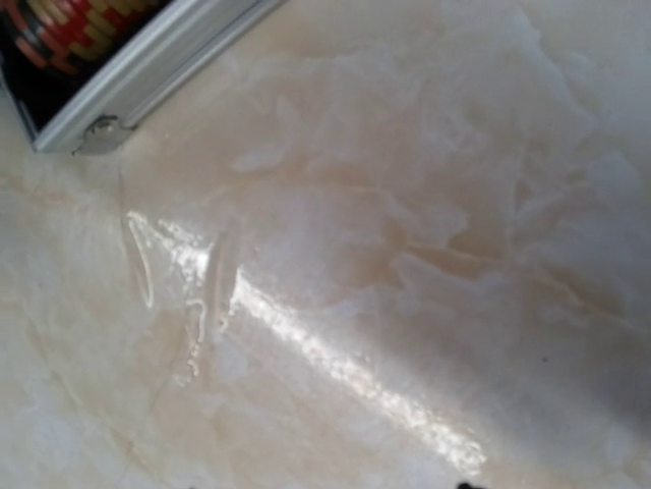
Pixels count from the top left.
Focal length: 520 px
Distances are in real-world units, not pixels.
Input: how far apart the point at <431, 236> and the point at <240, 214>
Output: ~5.7 centimeters
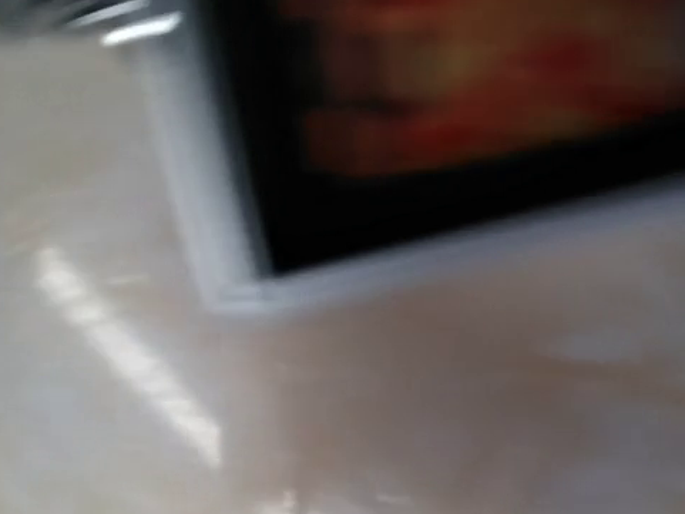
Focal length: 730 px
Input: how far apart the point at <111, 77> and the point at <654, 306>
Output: ~10.5 centimeters
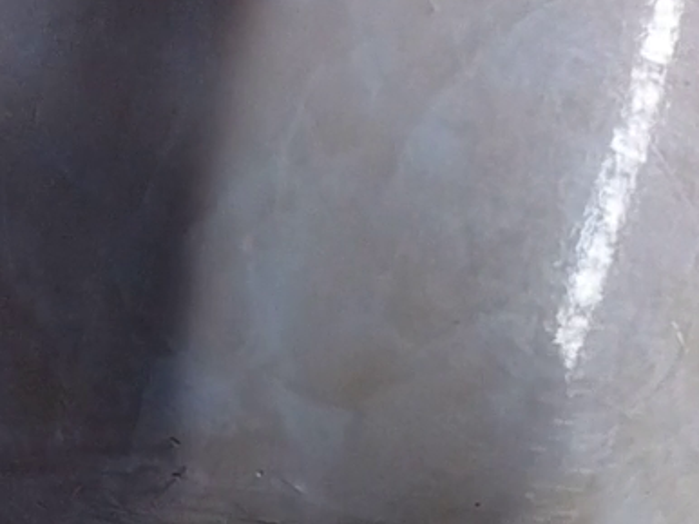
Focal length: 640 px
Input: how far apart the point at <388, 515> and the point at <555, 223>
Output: ~4.8 centimeters
